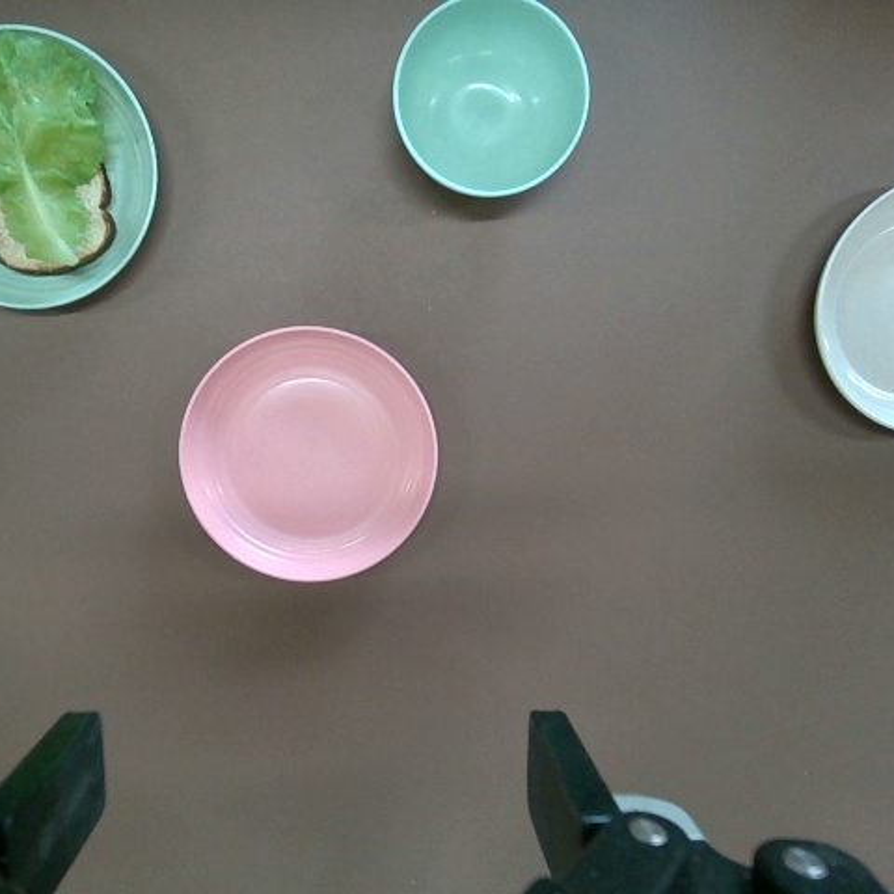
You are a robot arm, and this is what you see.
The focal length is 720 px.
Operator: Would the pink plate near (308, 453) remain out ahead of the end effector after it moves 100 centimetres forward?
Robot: No
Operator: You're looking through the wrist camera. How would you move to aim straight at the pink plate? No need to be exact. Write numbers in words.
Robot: Left three centimetres; up three centimetres
